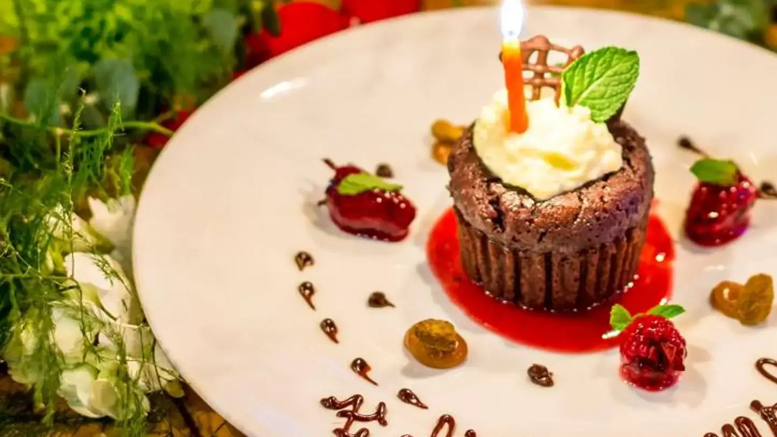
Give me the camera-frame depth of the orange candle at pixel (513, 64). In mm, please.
793 mm
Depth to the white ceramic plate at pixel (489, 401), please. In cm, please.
76 cm
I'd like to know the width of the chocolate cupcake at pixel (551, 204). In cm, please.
7 cm
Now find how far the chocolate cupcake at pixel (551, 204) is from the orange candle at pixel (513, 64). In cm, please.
5 cm
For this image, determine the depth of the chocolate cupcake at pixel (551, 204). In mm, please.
797 mm
